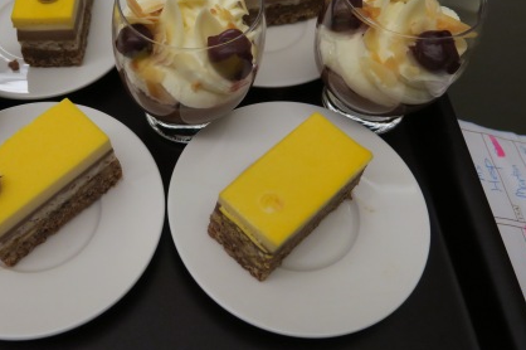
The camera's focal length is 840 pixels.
<question>Give me the width of the white round plate at pixel column 329, row 256, please. Give it in inches.</question>
<answer>5.1 inches</answer>
<question>Need to know how long the cake biscuit base at pixel column 258, row 253 is before moving on. Give it in inches.</question>
<answer>3.0 inches</answer>
<question>Report the depth value at the rectangular cake at pixel column 37, row 181. Give it in inches.</question>
<answer>15.8 inches</answer>
<question>need width of the cake biscuit base at pixel column 258, row 253
Give it in inches.</question>
<answer>1.6 inches</answer>
<question>what depth is the white round plate at pixel column 329, row 256 at
Give it in inches.</question>
<answer>16.3 inches</answer>
